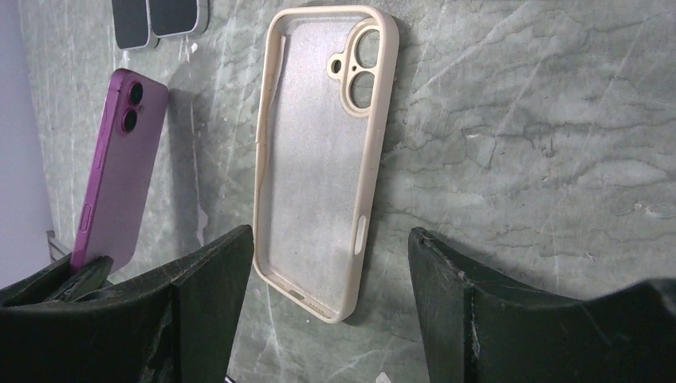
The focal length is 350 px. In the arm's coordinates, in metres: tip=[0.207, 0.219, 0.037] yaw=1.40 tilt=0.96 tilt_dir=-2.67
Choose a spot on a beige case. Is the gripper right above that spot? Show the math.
Beige case: pixel (320, 133)
Spot straight below the gripper: (355, 225)
Error right in the image ≈ -0.027 m
Error up in the image ≈ 0.043 m
Image right, in the arm's axes = (cos(yaw), sin(yaw)) = (cos(1.40), sin(1.40)) = (0.170, 0.985)
Image up, in the arm's axes = (-sin(yaw), cos(yaw)) = (-0.985, 0.170)
Move = error right × image right + error up × image up = -0.027 × (0.170, 0.985) + 0.043 × (-0.985, 0.170) = (-0.047, -0.019) m
New position = tip + move = (0.207, 0.219) + (-0.047, -0.019) = (0.160, 0.200) m
Distance to move = √((-0.047)² + (-0.019)²) = 0.051 m
Lined up (within 0.02 m)? 0.051 ≥ 0.02, so no
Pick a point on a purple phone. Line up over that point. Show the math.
Purple phone: pixel (137, 99)
Spot straight below the gripper: (355, 225)
Error right in the image ≈ -0.151 m
Error up in the image ≈ 0.065 m
Image right, in the arm's axes = (cos(yaw), sin(yaw)) = (cos(1.40), sin(1.40)) = (0.170, 0.985)
Image up, in the arm's axes = (-sin(yaw), cos(yaw)) = (-0.985, 0.170)
Move = error right × image right + error up × image up = -0.151 × (0.170, 0.985) + 0.065 × (-0.985, 0.170) = (-0.090, -0.138) m
New position = tip + move = (0.207, 0.219) + (-0.090, -0.138) = (0.117, 0.081) m
Distance to move = √((-0.090)² + (-0.138)²) = 0.165 m
Lined up before the move (within 0.02 m)? 0.165 ≥ 0.02, so no
